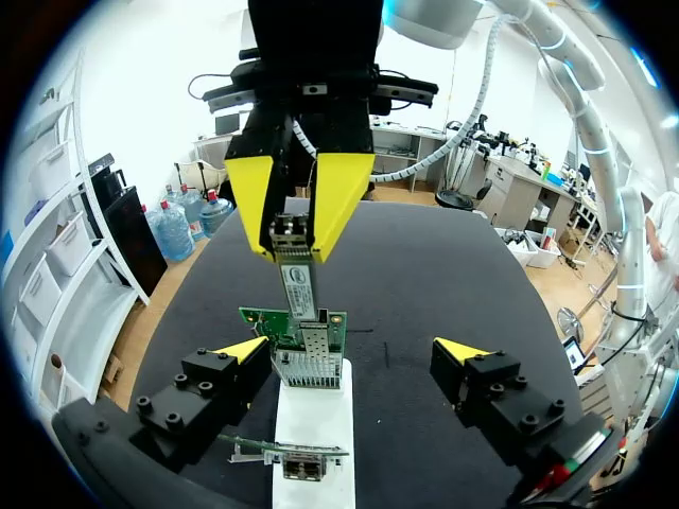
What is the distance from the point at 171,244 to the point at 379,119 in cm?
242.4

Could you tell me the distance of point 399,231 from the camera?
46.5 centimetres

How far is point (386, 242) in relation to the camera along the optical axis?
435 mm

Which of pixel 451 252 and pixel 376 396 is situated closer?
pixel 376 396

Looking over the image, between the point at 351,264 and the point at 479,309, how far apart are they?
228 millimetres

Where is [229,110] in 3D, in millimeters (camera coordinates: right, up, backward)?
(-1610, 1985, -2170)

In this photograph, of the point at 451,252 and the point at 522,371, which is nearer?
the point at 522,371

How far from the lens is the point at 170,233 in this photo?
1.256 metres

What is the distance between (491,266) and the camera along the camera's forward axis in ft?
1.296

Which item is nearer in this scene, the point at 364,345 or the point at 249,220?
the point at 249,220

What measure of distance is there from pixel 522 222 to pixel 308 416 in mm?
2195

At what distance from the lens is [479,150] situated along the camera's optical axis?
5.469 ft

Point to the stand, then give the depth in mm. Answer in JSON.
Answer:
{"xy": [314, 424], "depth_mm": 179}

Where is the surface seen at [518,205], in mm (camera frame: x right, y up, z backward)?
(1436, 463, -1473)

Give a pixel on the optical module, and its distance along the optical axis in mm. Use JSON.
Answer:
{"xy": [299, 273], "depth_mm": 99}

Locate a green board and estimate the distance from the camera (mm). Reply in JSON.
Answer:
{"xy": [277, 321], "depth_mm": 129}

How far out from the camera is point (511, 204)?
147.1 centimetres

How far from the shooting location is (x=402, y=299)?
0.326 metres

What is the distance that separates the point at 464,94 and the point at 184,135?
331.2 centimetres

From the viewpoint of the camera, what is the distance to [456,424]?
0.593 ft

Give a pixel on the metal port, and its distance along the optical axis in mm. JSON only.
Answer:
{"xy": [315, 339], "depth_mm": 138}
